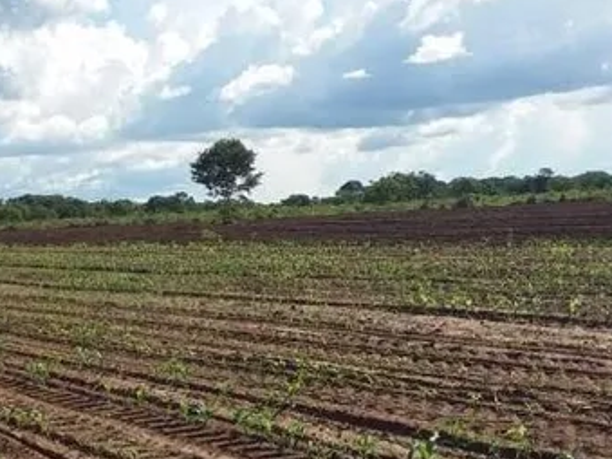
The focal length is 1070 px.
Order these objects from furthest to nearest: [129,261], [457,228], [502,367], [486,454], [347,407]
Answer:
[457,228] → [129,261] → [502,367] → [347,407] → [486,454]

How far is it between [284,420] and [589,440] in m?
2.55

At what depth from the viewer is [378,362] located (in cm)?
1256

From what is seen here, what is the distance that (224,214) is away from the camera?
60.7m

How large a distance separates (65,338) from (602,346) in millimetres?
7319

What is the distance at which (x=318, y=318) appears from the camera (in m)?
16.5

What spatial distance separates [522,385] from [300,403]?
7.36 ft

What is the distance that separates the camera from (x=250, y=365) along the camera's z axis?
12617mm

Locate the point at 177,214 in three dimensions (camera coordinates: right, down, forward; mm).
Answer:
(-8767, -1068, 73279)

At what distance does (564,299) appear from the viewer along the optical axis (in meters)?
17.4

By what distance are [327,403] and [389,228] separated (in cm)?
2867

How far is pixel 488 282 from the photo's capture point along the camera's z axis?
2019 centimetres

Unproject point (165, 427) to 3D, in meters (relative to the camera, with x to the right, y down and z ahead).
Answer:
(-1.28, 1.81, 9.68)

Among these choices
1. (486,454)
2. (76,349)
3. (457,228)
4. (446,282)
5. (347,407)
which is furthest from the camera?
(457,228)

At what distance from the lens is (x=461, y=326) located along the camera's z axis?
15209 millimetres

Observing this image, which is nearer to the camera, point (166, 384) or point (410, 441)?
point (410, 441)

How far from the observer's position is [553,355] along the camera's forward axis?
1267cm

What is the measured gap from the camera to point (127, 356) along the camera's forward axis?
13643 millimetres

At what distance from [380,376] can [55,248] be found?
32.3 meters

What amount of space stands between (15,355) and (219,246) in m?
22.7

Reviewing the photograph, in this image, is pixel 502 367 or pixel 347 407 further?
pixel 502 367

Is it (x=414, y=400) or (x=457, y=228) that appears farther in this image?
(x=457, y=228)

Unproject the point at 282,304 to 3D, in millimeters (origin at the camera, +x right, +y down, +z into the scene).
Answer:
(-413, 1283, 18465)
